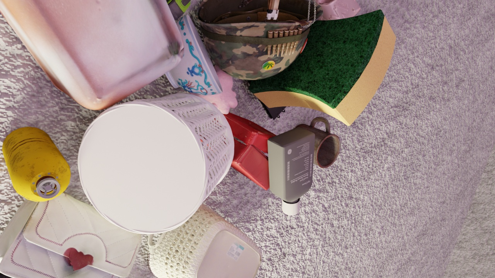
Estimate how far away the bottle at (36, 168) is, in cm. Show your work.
Opposite edges: (24, 127), (49, 200)
Real span ≈ 10.8 cm
Apparent span = sqrt((49 - 24)^2 + (200 - 127)^2) = 77 px
Focal length ≈ 350 px
Depth = focal length * real span / apparent span = 350 * 10.8 / 77 = 49.1 cm
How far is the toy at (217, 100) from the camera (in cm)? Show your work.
Opposite edges: (215, 65), (225, 114)
Real span ≈ 9.9 cm
Apparent span = sqrt((225 - 215)^2 + (114 - 65)^2) = 50 px
Depth = focal length * real span / apparent span = 350 * 9.9 / 50 = 69.3 cm
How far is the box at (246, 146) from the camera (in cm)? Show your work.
Opposite edges: (224, 114), (268, 189)
Real span ≈ 17.9 cm
Apparent span = sqrt((268 - 224)^2 + (189 - 114)^2) = 87 px
Depth = focal length * real span / apparent span = 350 * 17.9 / 87 = 72.0 cm
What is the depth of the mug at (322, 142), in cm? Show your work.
Opposite edges: (312, 120), (333, 162)
Real span ≈ 12.2 cm
Apparent span = sqrt((333 - 312)^2 + (162 - 120)^2) = 47 px
Depth = focal length * real span / apparent span = 350 * 12.2 / 47 = 90.9 cm
